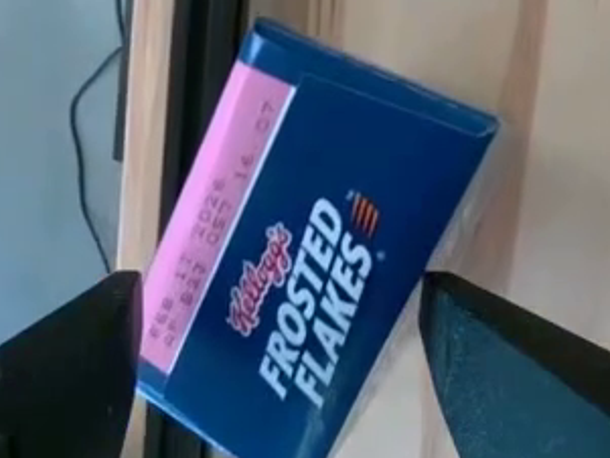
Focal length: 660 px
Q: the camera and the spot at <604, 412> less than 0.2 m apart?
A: yes
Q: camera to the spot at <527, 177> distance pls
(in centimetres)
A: approx. 20.9 cm
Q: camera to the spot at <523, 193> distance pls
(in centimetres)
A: approx. 21.0 cm
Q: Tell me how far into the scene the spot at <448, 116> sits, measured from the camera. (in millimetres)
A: approx. 104 mm
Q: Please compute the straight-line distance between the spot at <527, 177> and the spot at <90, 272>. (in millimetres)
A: approx. 1211 mm
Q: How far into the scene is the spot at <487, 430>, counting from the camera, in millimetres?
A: approx. 90 mm
